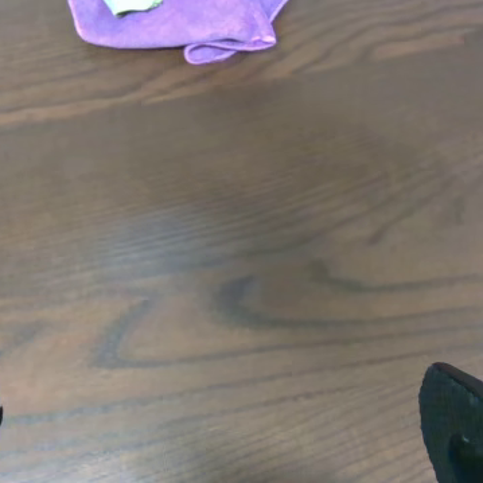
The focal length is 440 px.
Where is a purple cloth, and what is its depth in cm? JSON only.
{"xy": [219, 26], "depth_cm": 38.3}
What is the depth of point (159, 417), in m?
0.296
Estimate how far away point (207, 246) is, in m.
0.343
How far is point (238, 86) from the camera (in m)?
0.403
